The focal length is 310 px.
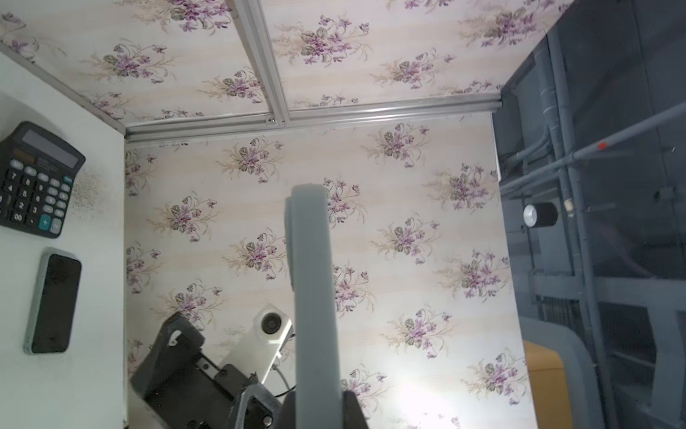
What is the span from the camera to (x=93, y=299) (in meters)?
0.575

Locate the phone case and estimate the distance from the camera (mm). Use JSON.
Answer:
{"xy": [313, 314], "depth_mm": 78}

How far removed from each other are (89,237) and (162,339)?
495mm

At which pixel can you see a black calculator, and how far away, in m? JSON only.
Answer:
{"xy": [33, 178], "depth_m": 0.450}

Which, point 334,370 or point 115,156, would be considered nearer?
point 334,370

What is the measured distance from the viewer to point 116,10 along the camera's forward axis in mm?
475

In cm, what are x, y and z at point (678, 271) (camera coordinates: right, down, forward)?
(228.2, 37.1, 230.8)

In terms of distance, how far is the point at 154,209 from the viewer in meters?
0.783

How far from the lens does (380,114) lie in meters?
0.830

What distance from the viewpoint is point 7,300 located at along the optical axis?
411 mm

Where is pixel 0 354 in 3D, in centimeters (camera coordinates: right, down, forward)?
(-47.3, 18.0, 39.2)

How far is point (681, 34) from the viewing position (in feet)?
7.532

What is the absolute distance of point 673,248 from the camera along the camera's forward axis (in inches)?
92.57

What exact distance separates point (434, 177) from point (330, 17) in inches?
17.73

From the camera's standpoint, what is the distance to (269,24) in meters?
0.548

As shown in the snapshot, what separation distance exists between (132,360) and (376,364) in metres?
0.603

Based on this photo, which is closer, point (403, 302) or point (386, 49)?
point (386, 49)

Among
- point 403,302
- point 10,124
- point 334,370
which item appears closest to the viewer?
point 334,370
